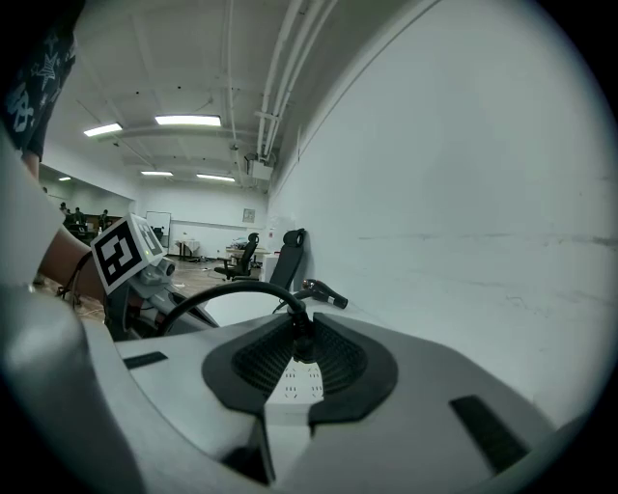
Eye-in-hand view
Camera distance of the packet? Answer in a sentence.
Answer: I can't tell, because I don't see any packet.
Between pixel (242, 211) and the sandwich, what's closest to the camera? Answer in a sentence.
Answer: I don't see any sandwich in this image.
